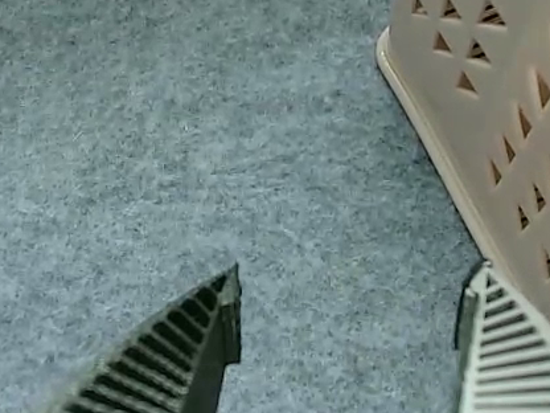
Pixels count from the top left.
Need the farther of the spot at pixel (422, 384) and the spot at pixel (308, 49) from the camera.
the spot at pixel (308, 49)
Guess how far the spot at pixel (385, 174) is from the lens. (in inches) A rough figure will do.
9 inches
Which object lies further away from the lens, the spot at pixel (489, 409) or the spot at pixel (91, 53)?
the spot at pixel (91, 53)
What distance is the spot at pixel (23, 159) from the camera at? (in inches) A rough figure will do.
9 inches
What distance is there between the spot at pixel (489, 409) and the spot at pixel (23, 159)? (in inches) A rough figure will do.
8 inches
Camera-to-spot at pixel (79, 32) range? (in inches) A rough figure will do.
10 inches
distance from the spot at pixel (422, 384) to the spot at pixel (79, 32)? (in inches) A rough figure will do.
8 inches
